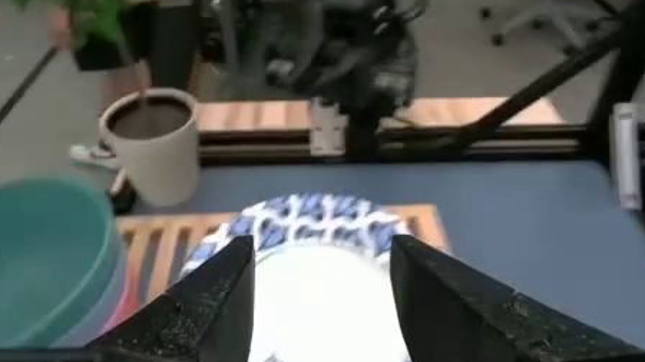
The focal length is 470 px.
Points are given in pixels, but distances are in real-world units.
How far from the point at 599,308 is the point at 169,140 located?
0.590 metres

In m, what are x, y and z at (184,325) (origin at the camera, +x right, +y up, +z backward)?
(-0.019, -0.020, -0.063)

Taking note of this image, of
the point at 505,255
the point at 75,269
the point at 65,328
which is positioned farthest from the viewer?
the point at 505,255

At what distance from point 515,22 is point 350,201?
285.7 cm

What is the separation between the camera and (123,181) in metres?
0.695

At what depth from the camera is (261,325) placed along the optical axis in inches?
12.81

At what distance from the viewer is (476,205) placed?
0.741 m

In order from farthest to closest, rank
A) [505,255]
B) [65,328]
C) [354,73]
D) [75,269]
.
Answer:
1. [505,255]
2. [354,73]
3. [75,269]
4. [65,328]

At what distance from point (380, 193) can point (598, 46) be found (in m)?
0.397

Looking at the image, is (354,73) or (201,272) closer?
(201,272)

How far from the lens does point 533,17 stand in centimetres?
284.7

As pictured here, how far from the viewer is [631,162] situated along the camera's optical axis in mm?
757

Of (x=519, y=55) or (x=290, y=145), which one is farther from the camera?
(x=519, y=55)

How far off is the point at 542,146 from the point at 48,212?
2.568 feet

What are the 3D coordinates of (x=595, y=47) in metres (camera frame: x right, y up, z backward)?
(0.412, 0.203, -0.738)

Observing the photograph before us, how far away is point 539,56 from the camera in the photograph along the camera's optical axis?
102.19 inches

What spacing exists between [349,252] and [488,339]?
11.80 inches

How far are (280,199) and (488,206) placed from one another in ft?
1.495

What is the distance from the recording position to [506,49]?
2657 millimetres

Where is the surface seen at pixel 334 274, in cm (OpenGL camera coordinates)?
(0.8, -7.1, -35.7)

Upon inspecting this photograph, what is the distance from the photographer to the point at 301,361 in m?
0.308

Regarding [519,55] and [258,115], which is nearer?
[258,115]

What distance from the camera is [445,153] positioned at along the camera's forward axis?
2.668ft
